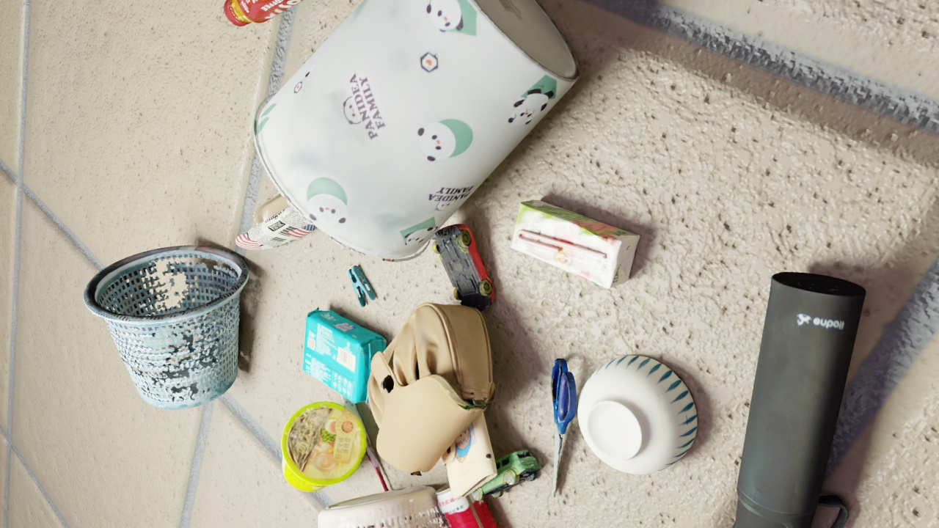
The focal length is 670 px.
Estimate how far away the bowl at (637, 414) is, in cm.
65.9
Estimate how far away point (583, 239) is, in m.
0.655
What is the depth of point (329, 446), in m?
0.879
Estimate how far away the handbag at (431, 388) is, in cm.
77.8
